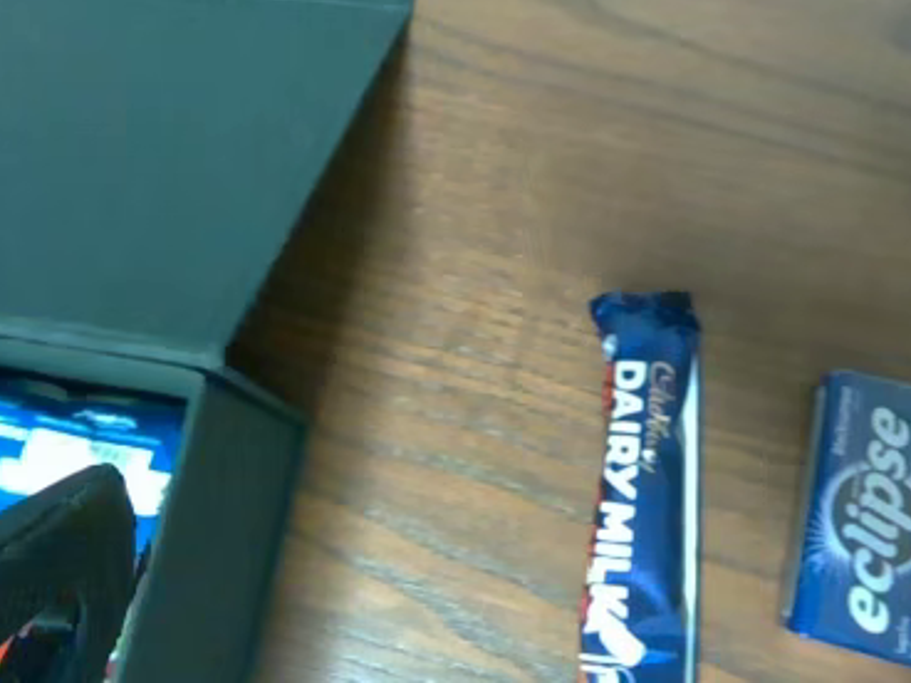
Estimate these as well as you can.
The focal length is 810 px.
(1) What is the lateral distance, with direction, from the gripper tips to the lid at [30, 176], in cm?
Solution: 14.8 centimetres to the left
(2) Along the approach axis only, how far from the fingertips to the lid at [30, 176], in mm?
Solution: about 155 millimetres
